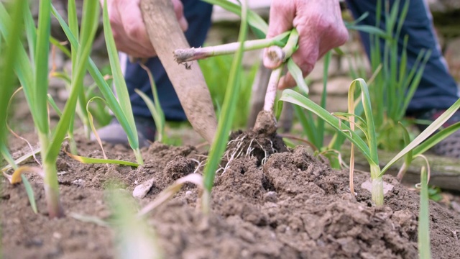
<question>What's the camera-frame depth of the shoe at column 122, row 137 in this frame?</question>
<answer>Roughly 1183 mm.</answer>
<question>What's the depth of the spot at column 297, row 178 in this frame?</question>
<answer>Roughly 788 mm.</answer>
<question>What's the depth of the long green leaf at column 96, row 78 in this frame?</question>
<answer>Roughly 792 mm.</answer>
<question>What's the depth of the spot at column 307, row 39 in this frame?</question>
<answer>Roughly 933 mm.</answer>
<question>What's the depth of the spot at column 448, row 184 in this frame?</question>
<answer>Roughly 1160 mm.</answer>
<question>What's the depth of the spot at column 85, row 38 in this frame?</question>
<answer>Roughly 655 mm.</answer>
